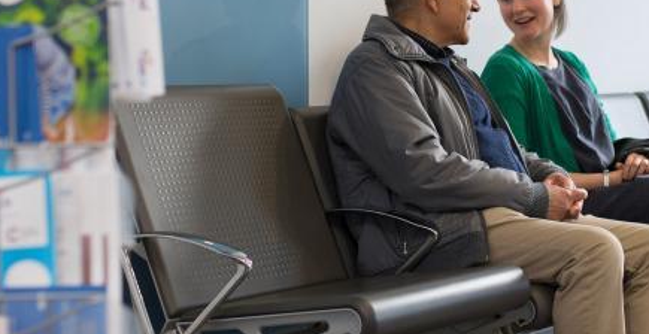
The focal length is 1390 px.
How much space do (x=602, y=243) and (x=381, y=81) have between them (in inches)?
25.0

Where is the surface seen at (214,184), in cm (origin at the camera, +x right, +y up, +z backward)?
(-24, -4, -308)

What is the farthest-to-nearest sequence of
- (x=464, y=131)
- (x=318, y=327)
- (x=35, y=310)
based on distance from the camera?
(x=464, y=131) > (x=318, y=327) > (x=35, y=310)

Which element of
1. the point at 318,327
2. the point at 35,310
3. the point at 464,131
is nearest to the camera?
the point at 35,310

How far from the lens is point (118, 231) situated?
1.47m

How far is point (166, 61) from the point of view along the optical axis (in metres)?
3.23

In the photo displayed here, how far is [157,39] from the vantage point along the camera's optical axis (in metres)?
1.55

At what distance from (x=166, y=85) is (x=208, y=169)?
236mm

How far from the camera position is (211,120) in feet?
10.3

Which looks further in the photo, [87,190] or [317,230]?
[317,230]

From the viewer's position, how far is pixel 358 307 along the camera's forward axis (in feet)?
8.55

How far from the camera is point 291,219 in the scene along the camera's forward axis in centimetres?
324

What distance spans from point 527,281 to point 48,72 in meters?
1.80

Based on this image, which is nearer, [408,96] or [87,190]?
[87,190]

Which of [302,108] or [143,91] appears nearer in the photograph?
[143,91]

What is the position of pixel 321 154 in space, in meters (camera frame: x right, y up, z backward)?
(-0.01, 0.03, -3.39)

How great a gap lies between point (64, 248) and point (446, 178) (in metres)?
1.82

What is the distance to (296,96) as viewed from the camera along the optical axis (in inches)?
144

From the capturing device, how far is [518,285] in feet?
10.0

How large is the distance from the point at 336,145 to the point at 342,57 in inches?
22.4

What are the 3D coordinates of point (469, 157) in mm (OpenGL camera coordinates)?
(358, 24, -3446)

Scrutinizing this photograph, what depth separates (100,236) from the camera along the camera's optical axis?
4.84 ft

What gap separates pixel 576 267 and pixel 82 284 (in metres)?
1.86
